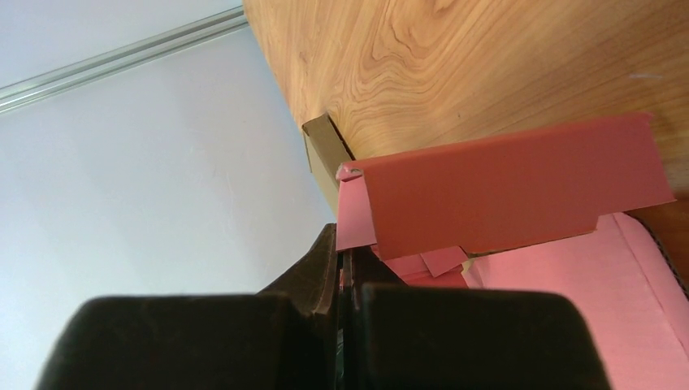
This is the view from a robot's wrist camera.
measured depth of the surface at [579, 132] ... 4in.
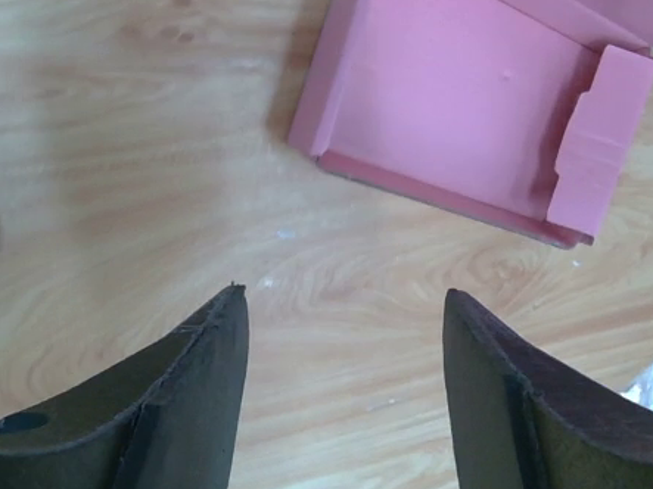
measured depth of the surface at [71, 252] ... 8in.
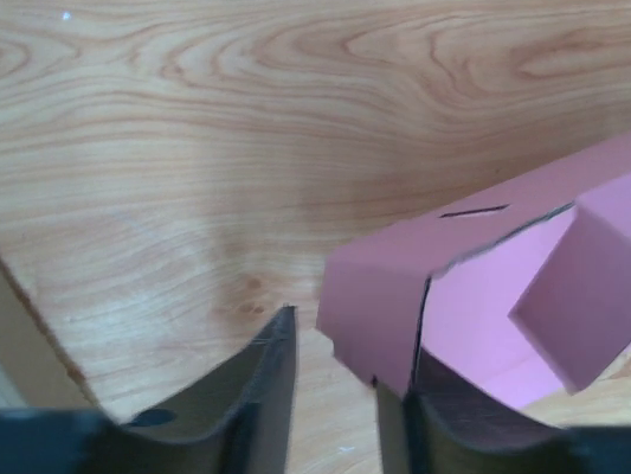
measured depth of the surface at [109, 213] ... 8in.
